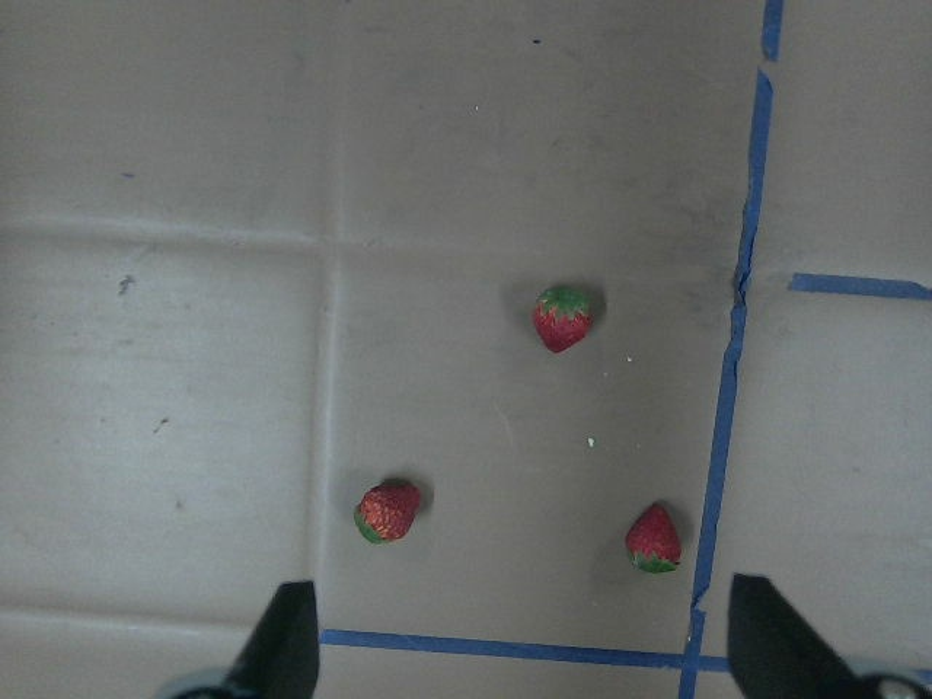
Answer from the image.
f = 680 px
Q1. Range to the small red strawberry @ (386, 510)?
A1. 36.3cm

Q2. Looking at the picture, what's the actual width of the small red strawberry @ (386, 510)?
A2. 2.9cm

